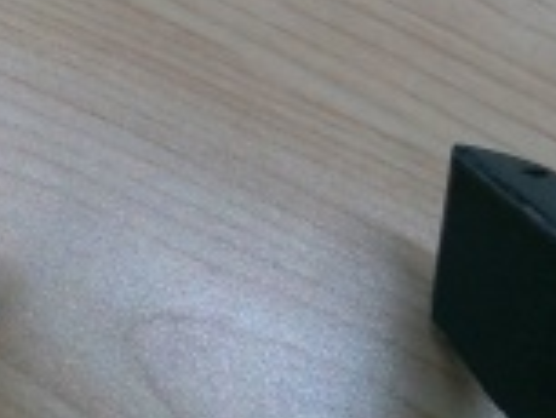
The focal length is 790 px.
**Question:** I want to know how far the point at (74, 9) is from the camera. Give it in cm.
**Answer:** 12.8 centimetres

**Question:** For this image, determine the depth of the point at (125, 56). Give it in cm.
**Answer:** 12.4 centimetres

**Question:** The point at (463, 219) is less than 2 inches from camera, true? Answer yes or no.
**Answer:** no

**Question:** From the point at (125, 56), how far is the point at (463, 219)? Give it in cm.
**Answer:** 6.1 centimetres

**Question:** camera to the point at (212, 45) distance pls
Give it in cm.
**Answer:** 12.8 centimetres

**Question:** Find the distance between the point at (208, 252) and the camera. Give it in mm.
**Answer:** 112 millimetres

